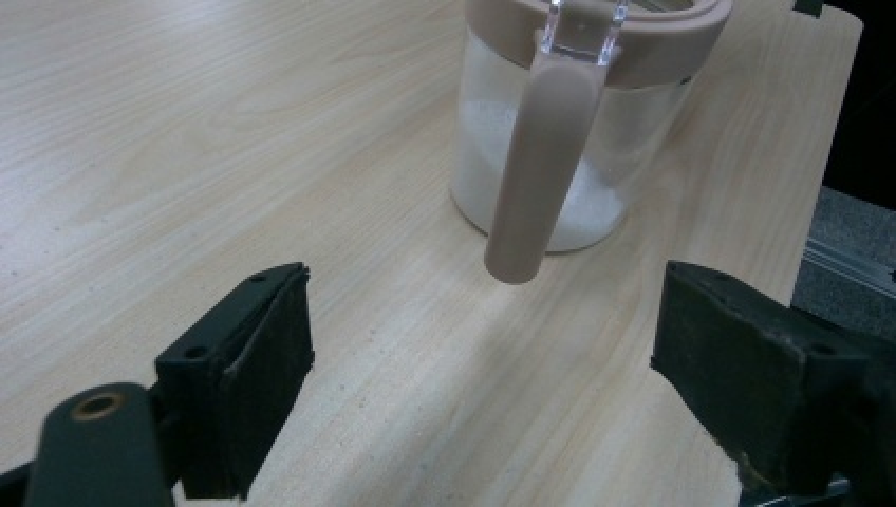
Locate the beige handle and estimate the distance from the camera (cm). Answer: column 539, row 172, 12 cm
